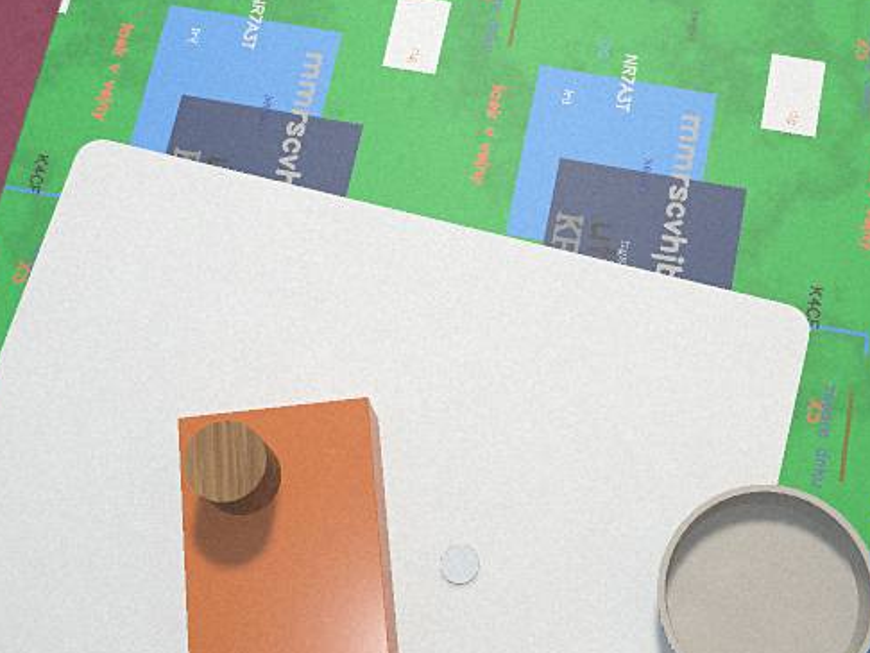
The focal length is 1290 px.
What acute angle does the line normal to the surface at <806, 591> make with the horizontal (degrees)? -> 90
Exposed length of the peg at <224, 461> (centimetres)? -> 4
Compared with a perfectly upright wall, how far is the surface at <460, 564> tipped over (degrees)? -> 90
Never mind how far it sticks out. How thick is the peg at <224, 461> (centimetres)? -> 4
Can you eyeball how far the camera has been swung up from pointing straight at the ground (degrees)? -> 19
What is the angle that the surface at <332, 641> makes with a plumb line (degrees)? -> 90
